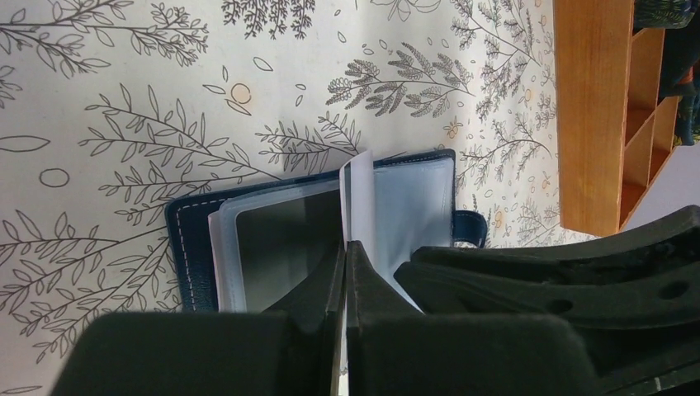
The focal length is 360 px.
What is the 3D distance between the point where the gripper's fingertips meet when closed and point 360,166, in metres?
0.036

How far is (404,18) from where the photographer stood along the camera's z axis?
0.173 metres

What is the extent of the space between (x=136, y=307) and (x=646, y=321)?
6.28 inches

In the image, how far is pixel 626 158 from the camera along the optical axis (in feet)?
1.168

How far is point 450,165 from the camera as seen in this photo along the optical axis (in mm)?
212

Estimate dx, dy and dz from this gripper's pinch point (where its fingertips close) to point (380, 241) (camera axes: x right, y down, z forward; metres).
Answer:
(0.017, 0.002, 0.035)

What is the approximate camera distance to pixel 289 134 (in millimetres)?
145

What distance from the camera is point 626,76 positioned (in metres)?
0.254

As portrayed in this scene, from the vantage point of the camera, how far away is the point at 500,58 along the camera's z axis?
0.765ft

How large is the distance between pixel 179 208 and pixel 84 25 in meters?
0.059

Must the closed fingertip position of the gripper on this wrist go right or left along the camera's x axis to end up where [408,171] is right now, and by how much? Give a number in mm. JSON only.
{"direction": "right", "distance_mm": 32}

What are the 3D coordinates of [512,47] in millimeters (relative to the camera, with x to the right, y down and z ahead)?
(109, -105, 240)

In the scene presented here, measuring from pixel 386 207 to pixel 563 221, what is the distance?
0.842ft

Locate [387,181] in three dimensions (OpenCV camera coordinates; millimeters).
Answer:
(18, -10, 181)

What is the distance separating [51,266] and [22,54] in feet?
0.192

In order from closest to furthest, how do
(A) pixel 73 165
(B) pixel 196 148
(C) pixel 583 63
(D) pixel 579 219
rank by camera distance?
(A) pixel 73 165 < (B) pixel 196 148 < (C) pixel 583 63 < (D) pixel 579 219

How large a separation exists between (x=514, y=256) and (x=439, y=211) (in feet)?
0.186

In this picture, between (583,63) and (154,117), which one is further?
(583,63)

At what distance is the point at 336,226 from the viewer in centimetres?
16.4

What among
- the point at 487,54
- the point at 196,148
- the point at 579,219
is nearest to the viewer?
the point at 196,148

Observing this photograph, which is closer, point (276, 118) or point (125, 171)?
point (125, 171)

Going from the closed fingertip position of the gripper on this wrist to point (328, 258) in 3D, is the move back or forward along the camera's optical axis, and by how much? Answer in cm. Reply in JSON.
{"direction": "back", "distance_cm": 3.1}

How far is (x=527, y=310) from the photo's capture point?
129mm

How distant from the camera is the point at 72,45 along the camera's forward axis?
9.7 centimetres

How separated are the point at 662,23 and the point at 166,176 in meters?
0.324

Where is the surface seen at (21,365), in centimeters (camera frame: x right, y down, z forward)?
(-9.7, 4.8, 10.3)

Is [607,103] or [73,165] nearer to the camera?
[73,165]
